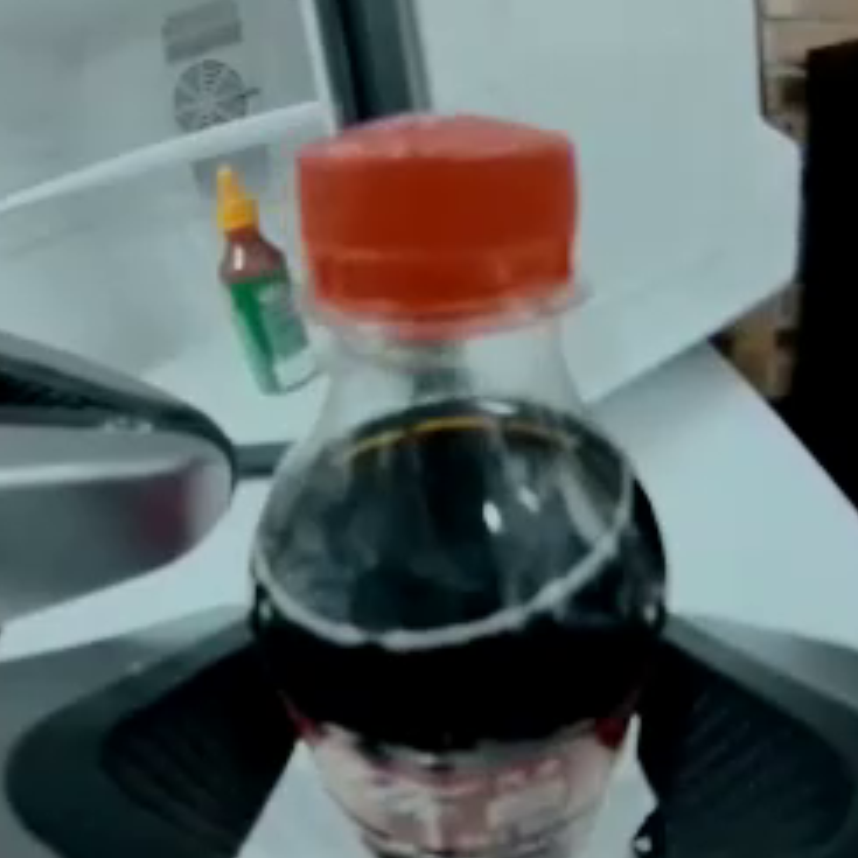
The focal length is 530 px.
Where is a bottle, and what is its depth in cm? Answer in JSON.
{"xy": [257, 278], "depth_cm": 37.5}
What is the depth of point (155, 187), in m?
0.505
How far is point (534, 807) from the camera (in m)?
0.069
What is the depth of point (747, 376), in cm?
78.3
